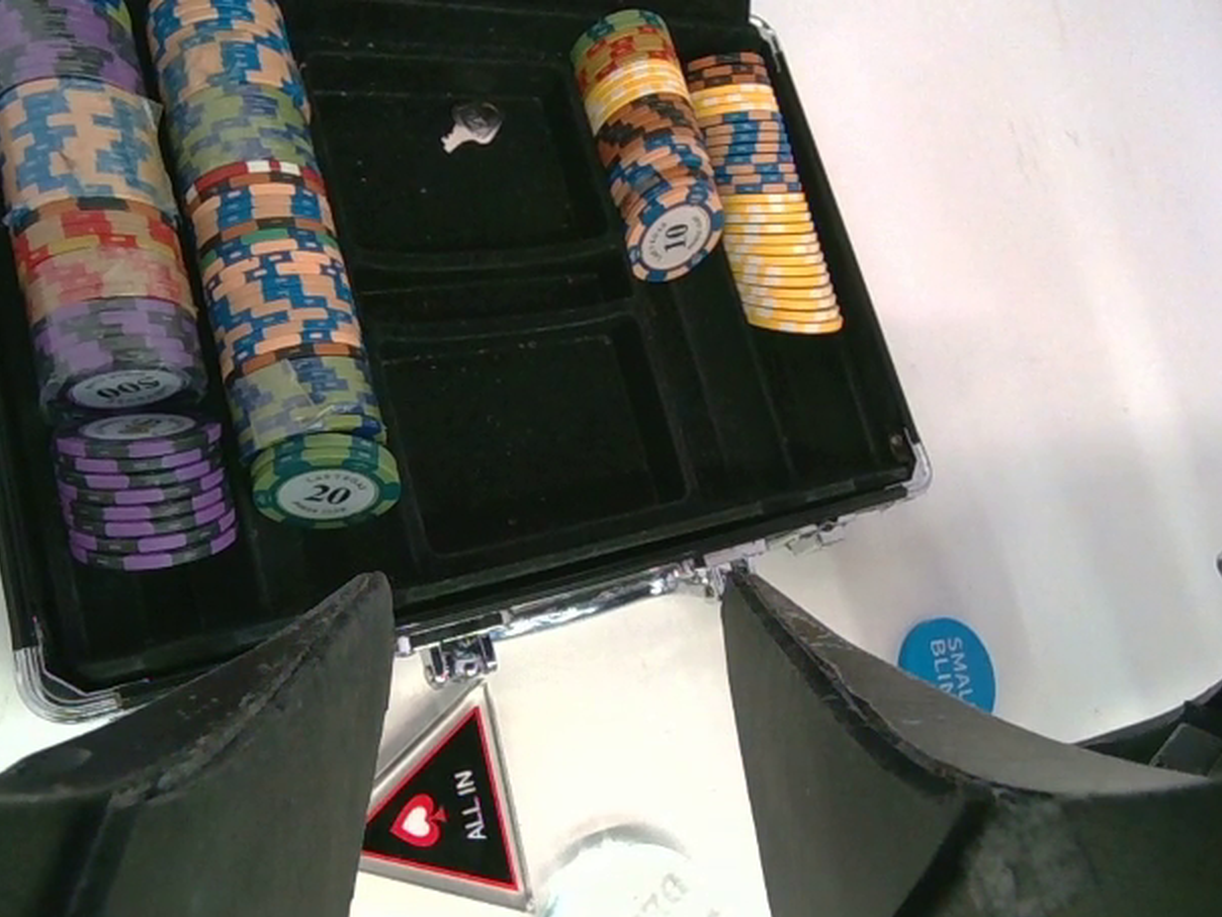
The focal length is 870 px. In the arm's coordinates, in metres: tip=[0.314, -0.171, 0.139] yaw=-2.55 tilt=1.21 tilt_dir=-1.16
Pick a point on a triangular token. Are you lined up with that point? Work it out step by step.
Triangular token: pixel (440, 845)
Where the gripper would land if it went straight down: (376, 662)
Offset right in the image: about 0.020 m
Offset up in the image: about -0.052 m
Image right, in the arm's axes = (cos(yaw), sin(yaw)) = (cos(-2.55), sin(-2.55)) = (-0.830, -0.558)
Image up, in the arm's axes = (-sin(yaw), cos(yaw)) = (0.558, -0.830)
Move = offset right * image right + offset up * image up = 0.020 * (-0.830, -0.558) + (-0.052) * (0.558, -0.830) = (-0.046, 0.032) m
Target = tip + move = (0.314, -0.171) + (-0.046, 0.032) = (0.268, -0.139) m
Distance to move = sqrt((-0.046)^2 + 0.032^2) = 0.056 m
Lined up (within 0.02 m)? 0.056 >= 0.02, so no
